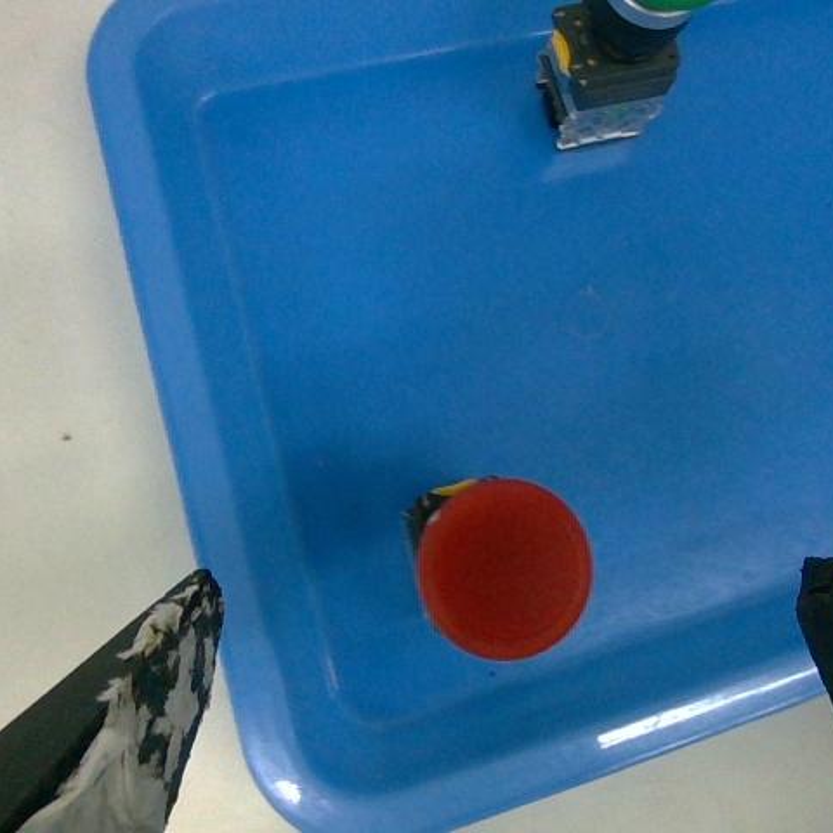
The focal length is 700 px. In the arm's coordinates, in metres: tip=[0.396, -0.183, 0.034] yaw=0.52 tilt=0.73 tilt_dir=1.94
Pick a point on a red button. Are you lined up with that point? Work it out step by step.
Red button: at (502, 566)
Spot straight below the gripper: (469, 588)
Offset right in the image ~ 0.007 m
Offset up in the image ~ 0.005 m
Image right, in the arm's axes = (cos(yaw), sin(yaw)) = (cos(0.52), sin(0.52)) = (0.868, 0.497)
Image up, in the arm's axes = (-sin(yaw), cos(yaw)) = (-0.497, 0.868)
Move = offset right * image right + offset up * image up = 0.007 * (0.868, 0.497) + 0.005 * (-0.497, 0.868) = (0.004, 0.008) m
Target = tip + move = (0.396, -0.183) + (0.004, 0.008) = (0.400, -0.175) m
Distance to move = sqrt(0.004**2 + 0.008**2) = 0.009 m
Lined up (within 0.02 m)? 0.009 < 0.02, so yes
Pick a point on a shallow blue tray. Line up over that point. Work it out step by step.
Shallow blue tray: at (216, 523)
Spot straight below the gripper: (469, 588)
Offset right in the image ~ -0.061 m
Offset up in the image ~ 0.018 m
Image right, in the arm's axes = (cos(yaw), sin(yaw)) = (cos(0.52), sin(0.52)) = (0.868, 0.497)
Image up, in the arm's axes = (-sin(yaw), cos(yaw)) = (-0.497, 0.868)
Move = offset right * image right + offset up * image up = -0.061 * (0.868, 0.497) + 0.018 * (-0.497, 0.868) = (-0.062, -0.015) m
Target = tip + move = (0.396, -0.183) + (-0.062, -0.015) = (0.334, -0.198) m
Distance to move = sqrt((-0.062)**2 + (-0.015)**2) = 0.064 m
Lined up to begin with (within 0.02 m)? 0.064 >= 0.02, so no
